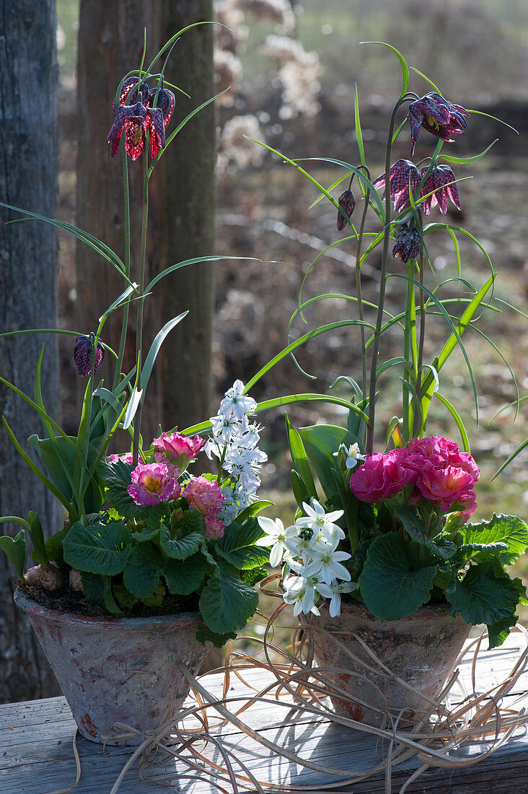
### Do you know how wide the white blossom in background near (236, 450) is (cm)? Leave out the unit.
4.5

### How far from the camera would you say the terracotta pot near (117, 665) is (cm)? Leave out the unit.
88.9

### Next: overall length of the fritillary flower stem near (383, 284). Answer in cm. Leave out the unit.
30.3

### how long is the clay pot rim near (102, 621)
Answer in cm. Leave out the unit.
14.1

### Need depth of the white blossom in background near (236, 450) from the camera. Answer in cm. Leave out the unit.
90.6

